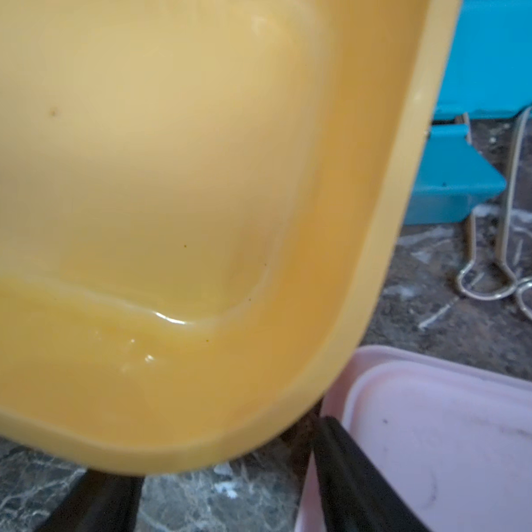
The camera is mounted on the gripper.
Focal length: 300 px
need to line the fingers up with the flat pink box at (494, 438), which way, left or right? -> Hmm, right.
